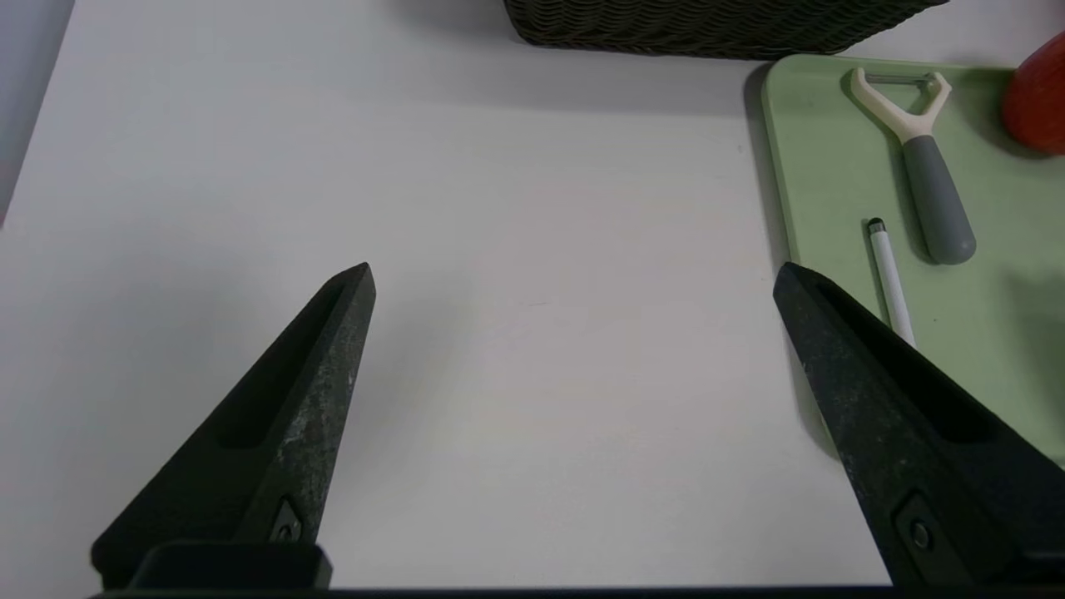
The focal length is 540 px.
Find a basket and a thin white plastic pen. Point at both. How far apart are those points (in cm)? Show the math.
Basket: pixel (763, 30), depth: about 33.1 cm
Thin white plastic pen: pixel (878, 231), depth: about 32.3 cm
Difference in the image plane: about 14.2 cm
Depth difference = 33.1 - 32.3 = 0.8 cm
Distance = sqrt(difference in the image plane^2 + depth difference^2) = sqrt(14.2^2 + 0.8^2) = 14.2 cm
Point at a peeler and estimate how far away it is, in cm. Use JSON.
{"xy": [937, 202], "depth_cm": 32.3}
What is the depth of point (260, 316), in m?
0.278
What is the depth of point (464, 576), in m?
0.248
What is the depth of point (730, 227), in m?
0.322
